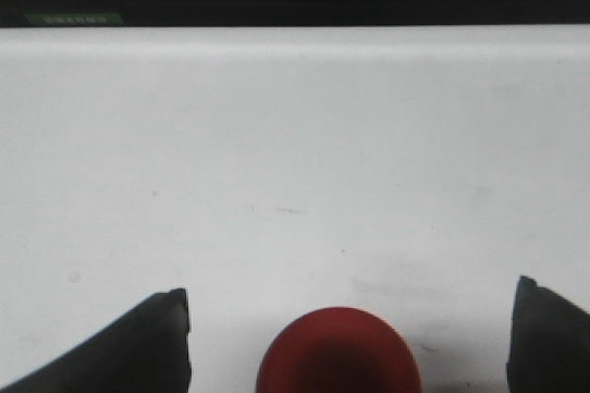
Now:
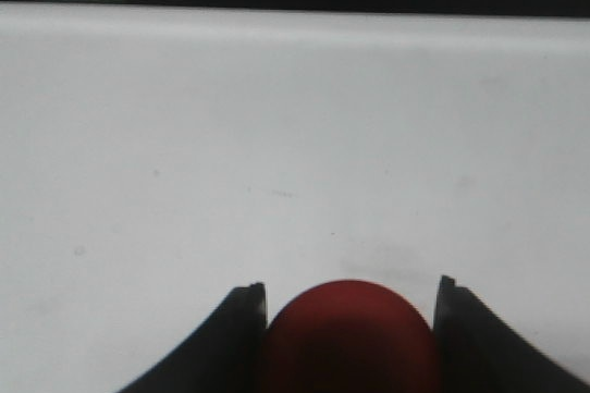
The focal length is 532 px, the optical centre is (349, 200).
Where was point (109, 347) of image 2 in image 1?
hidden
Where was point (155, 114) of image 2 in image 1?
[153, 134]
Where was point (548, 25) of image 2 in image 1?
[557, 27]
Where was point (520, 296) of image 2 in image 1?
hidden
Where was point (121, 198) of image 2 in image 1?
[118, 221]
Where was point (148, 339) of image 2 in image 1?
hidden
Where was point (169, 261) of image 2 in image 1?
[168, 285]
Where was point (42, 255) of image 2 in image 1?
[37, 283]
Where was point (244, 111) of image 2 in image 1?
[244, 127]
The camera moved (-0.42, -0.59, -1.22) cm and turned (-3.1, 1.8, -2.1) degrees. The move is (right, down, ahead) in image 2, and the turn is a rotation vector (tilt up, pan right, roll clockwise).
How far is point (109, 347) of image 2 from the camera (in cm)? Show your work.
Same point in image 1: hidden, so can't triangulate
Depth ≈ 21.0 cm
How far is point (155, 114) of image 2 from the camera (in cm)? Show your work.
Same point in image 1: (153, 134)
Lens distortion: small
Corrected for the turn = (153, 134) rotated by (3.1, -1.8, 2.1) degrees = (135, 96)
Disparity in x = 135 - 155 = -20 px
Pixels from centre = 135 - 349 = -214 px
Depth = (focal length * move right - pixels from centre * move ahead) / disparity = (532 * (-0.42) - (-214) * (-1.22)) / (-20) = (-223.44 - 261.08) / (-20) = -484.52 / (-20) = 24.2 cm
